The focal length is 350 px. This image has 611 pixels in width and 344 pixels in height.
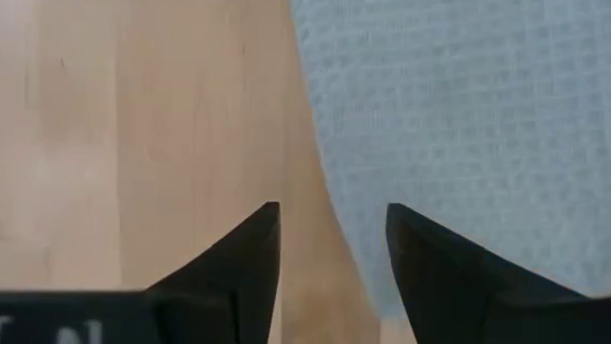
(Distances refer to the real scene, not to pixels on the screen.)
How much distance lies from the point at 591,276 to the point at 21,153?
286 mm

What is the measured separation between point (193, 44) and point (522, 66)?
146mm

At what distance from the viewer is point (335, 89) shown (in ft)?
0.516

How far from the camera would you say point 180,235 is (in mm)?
183

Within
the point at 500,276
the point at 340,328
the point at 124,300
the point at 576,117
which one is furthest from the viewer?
the point at 340,328

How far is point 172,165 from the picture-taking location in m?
0.180

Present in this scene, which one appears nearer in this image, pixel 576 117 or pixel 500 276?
pixel 500 276

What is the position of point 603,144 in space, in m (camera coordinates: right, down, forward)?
(0.116, -0.011, 0.142)

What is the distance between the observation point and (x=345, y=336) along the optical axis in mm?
173

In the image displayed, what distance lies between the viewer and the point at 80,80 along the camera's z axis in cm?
18.6

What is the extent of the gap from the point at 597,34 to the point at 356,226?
0.120 m

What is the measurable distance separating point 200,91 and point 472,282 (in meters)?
0.149

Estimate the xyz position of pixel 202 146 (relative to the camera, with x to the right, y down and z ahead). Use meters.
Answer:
(-0.051, -0.013, 0.177)

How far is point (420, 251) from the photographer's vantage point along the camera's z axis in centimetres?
8.5

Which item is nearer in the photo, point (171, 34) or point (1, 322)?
point (1, 322)

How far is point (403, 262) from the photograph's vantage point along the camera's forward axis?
0.313 feet

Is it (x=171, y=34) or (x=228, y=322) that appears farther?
(x=171, y=34)

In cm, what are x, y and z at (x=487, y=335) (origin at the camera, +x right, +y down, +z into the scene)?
(3.1, 2.8, 6.3)

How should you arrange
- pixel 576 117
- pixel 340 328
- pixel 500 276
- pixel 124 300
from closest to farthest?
1. pixel 124 300
2. pixel 500 276
3. pixel 576 117
4. pixel 340 328

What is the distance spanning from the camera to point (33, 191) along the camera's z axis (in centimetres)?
19.8

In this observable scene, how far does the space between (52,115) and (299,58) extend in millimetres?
141

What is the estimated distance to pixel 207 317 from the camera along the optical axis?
0.060m

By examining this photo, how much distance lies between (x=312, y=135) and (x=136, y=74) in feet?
0.317
